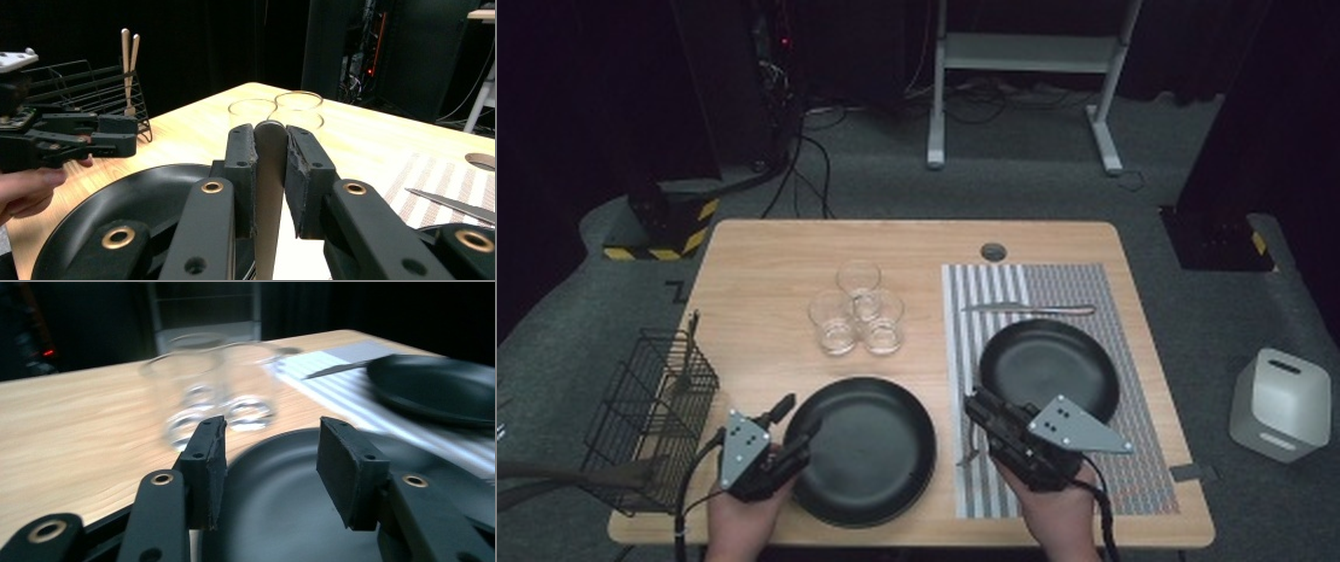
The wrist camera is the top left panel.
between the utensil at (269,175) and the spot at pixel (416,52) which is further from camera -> spot at pixel (416,52)
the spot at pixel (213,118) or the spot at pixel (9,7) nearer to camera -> spot at pixel (213,118)
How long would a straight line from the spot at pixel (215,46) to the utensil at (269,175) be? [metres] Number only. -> 1.439
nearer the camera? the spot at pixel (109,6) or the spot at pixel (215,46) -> spot at pixel (109,6)
